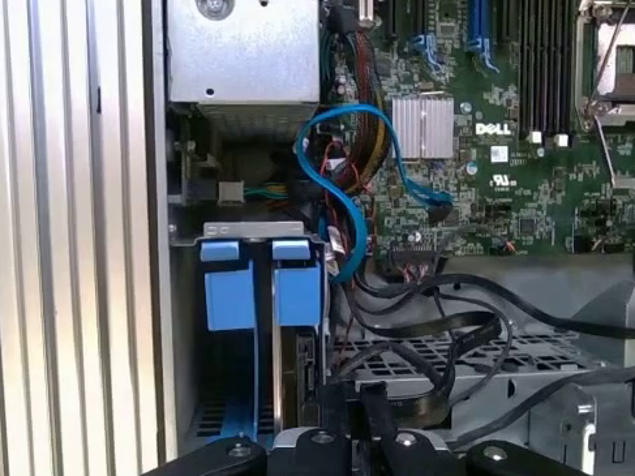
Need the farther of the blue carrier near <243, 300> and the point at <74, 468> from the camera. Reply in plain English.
Between the blue carrier near <243, 300> and the point at <74, 468>, the object deeper in the scene is the point at <74, 468>.

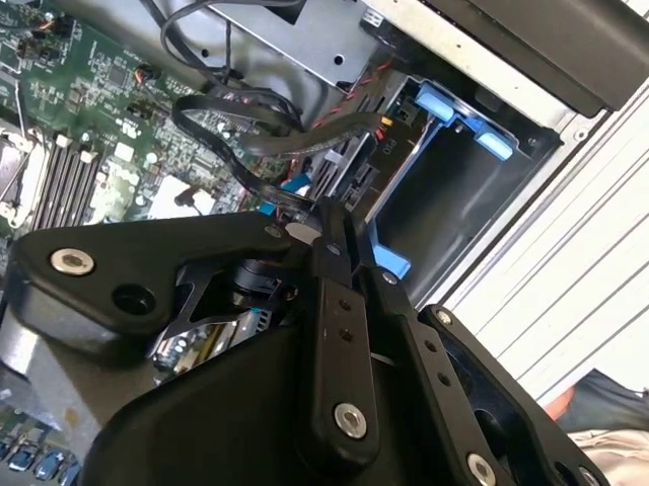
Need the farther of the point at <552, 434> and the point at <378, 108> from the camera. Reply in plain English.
Between the point at <552, 434> and the point at <378, 108>, the object deeper in the scene is the point at <378, 108>.

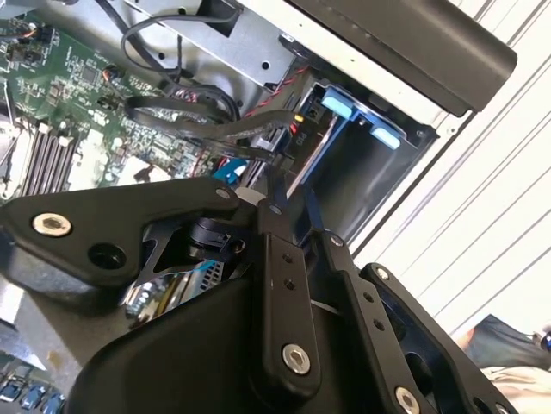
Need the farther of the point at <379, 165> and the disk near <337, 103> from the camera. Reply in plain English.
Between the point at <379, 165> and the disk near <337, 103>, the object deeper in the scene is the point at <379, 165>.

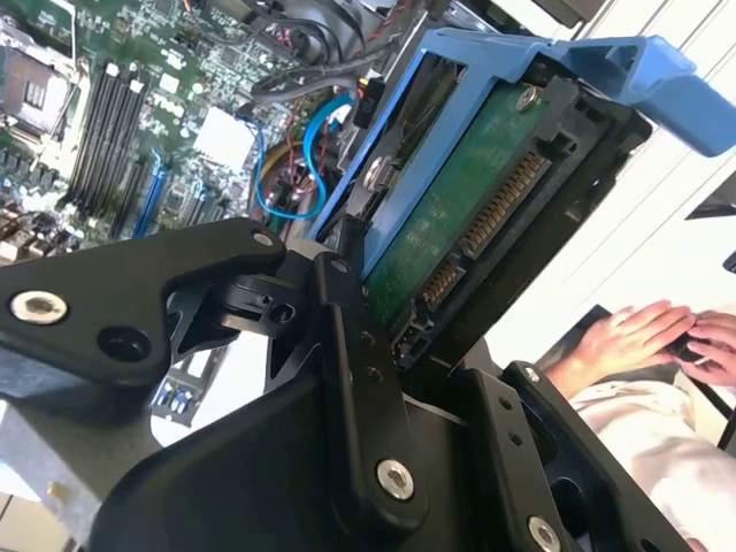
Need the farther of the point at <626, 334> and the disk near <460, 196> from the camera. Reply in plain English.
Between the point at <626, 334> and the disk near <460, 196>, the object deeper in the scene is the point at <626, 334>.

